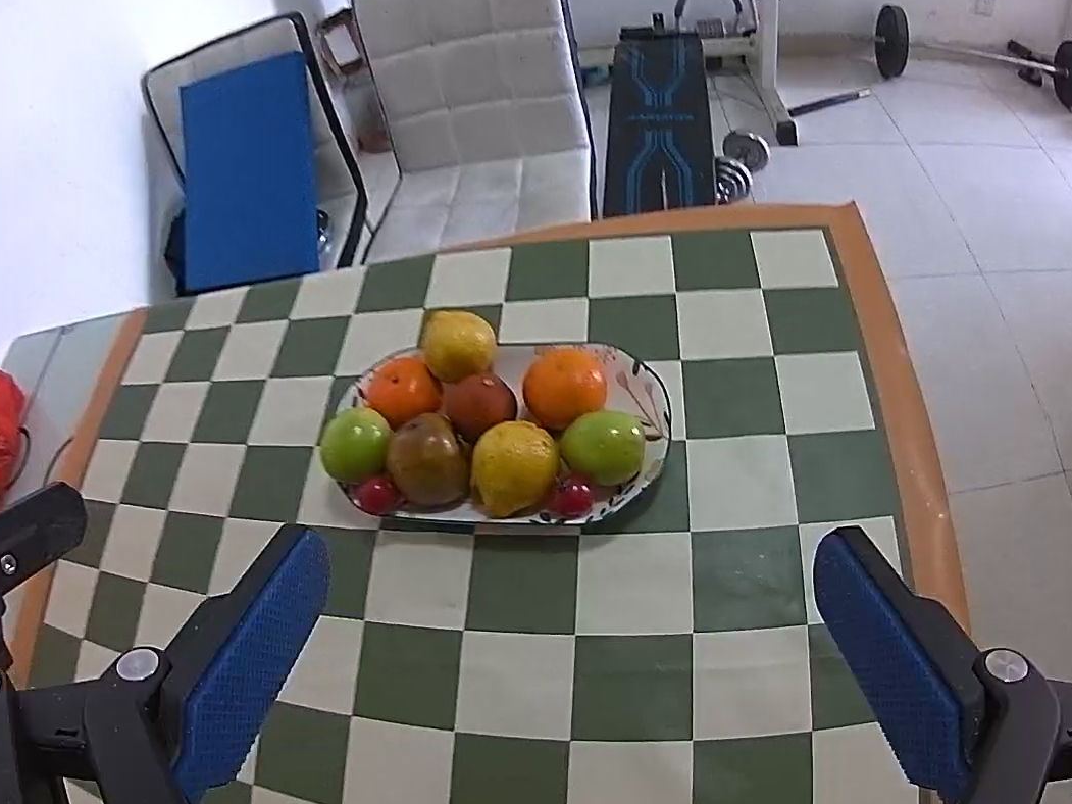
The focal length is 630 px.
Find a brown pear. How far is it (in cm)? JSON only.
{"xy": [426, 461], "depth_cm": 42.8}
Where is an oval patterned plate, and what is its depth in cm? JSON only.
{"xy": [656, 403], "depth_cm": 47.5}
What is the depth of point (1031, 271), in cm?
139.6
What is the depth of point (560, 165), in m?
1.189
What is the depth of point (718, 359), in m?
0.519
